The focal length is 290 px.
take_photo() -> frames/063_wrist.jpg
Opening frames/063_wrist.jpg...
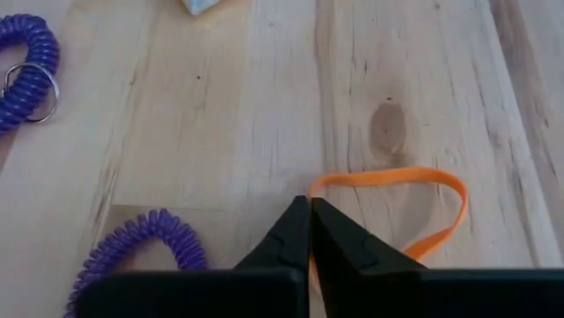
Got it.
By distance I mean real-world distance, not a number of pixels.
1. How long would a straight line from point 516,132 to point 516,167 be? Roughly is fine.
approx 15 millimetres
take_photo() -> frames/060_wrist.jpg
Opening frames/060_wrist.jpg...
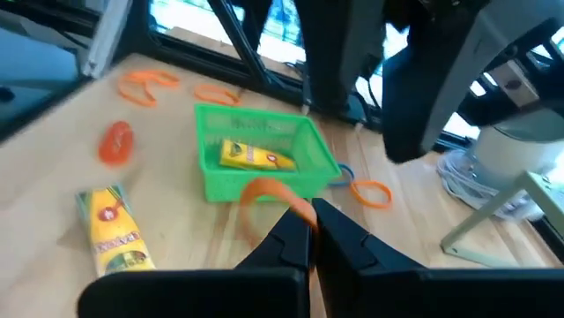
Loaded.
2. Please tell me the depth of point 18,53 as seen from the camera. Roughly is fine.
Approximately 1599 millimetres.
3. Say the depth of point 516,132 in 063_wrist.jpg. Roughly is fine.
Around 112 millimetres.
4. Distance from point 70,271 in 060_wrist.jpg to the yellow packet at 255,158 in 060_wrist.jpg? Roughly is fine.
The distance is about 206 millimetres.
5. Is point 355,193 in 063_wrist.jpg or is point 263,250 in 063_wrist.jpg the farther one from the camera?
Point 355,193 in 063_wrist.jpg is the farther one.
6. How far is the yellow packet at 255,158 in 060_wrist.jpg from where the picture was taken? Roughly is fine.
It's 354 millimetres away.
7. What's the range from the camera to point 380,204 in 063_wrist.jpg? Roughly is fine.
That's 108 millimetres.
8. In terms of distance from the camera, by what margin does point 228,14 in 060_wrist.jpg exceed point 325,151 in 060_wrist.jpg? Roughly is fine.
Point 228,14 in 060_wrist.jpg is 105 millimetres farther back.
